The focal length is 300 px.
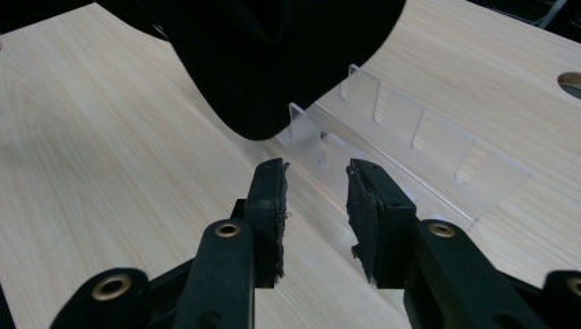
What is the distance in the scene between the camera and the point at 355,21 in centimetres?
20.1

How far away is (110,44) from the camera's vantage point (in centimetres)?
36.8

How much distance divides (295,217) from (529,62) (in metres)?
0.338

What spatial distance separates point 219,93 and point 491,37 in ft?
1.272

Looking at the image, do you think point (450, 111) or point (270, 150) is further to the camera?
point (450, 111)

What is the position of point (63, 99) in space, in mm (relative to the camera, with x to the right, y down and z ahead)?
(-239, -68, 312)

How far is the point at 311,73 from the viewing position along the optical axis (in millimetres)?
207

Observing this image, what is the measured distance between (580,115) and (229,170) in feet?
1.143

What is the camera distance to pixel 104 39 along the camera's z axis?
375 mm

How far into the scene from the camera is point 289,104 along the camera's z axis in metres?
0.209

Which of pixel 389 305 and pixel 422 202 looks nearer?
pixel 389 305

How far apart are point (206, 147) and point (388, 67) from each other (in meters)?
0.222

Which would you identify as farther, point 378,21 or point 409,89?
point 409,89

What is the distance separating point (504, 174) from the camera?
189 millimetres

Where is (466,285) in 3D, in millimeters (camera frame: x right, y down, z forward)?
(33, 23, 56)

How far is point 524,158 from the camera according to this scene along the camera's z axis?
266mm

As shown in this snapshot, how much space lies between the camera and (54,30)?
0.386m

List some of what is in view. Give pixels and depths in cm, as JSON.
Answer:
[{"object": "tray", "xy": [411, 137], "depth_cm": 23.0}]
